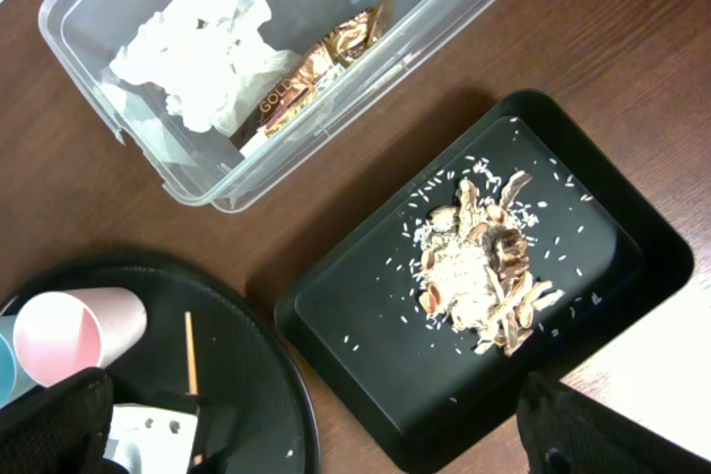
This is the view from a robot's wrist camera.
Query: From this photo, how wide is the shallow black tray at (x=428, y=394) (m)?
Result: 0.188
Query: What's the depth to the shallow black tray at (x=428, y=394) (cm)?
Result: 36.8
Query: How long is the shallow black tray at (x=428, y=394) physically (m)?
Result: 0.277
